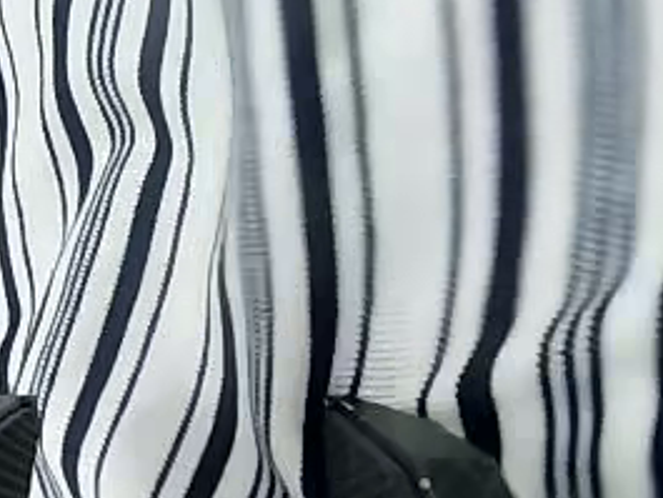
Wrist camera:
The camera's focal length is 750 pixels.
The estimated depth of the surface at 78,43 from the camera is 0.127 meters.
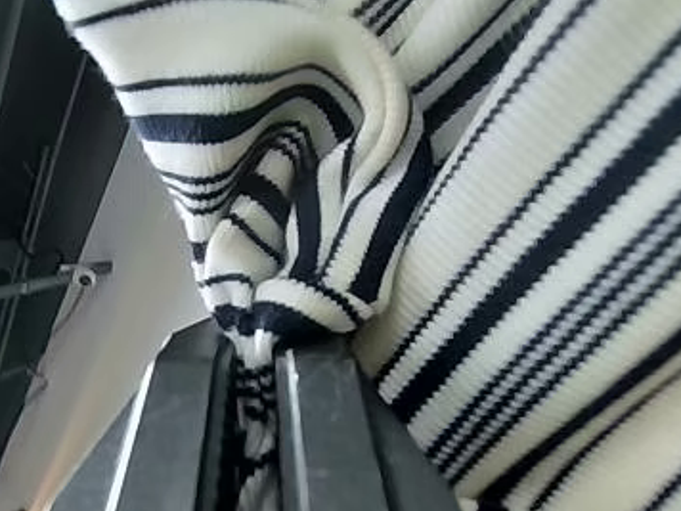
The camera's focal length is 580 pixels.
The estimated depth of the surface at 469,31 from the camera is 0.089 meters.
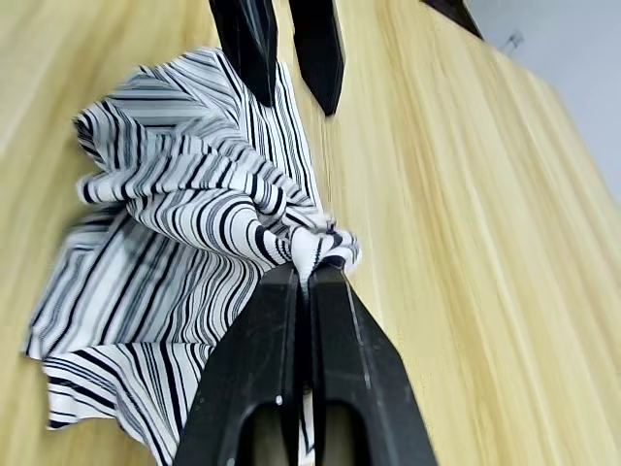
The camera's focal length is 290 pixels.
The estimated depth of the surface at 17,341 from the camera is 0.167 meters.
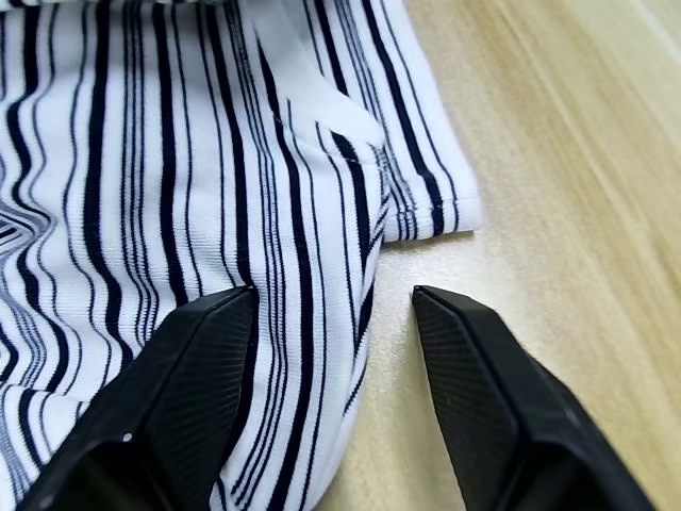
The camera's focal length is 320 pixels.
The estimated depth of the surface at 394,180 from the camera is 0.105 meters.
